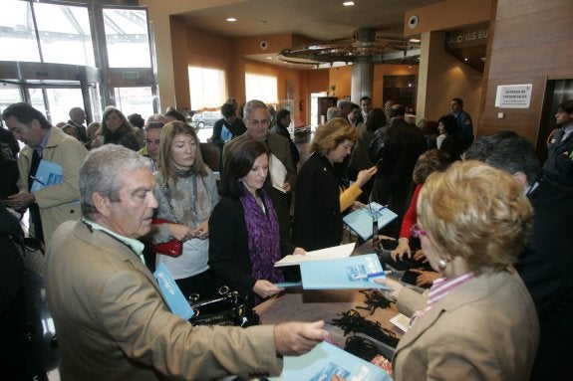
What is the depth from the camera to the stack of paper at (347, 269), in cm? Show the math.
Edge pixels: (301, 279), (383, 270)
True span across the view: about 35.3 cm
Span in the image = sqrt((383 - 301)^2 + (279 - 270)^2) = 82 px
Focal length: about 330 px
Depth = focal length * true span / span in the image = 330 * 35.3 / 82 = 142.1 cm
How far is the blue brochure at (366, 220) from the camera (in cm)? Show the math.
Edge pixels: (352, 232), (386, 206)
True span across the view: about 29.5 cm
Span in the image = sqrt((386 - 352)^2 + (232 - 206)^2) = 43 px
Depth = focal length * true span / span in the image = 330 * 29.5 / 43 = 226.4 cm
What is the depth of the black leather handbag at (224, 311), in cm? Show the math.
Edge pixels: (190, 319), (259, 322)
True span across the view: about 31.4 cm
Span in the image = sqrt((259 - 190)^2 + (322 - 319)^2) = 69 px
Depth = focal length * true span / span in the image = 330 * 31.4 / 69 = 150.2 cm
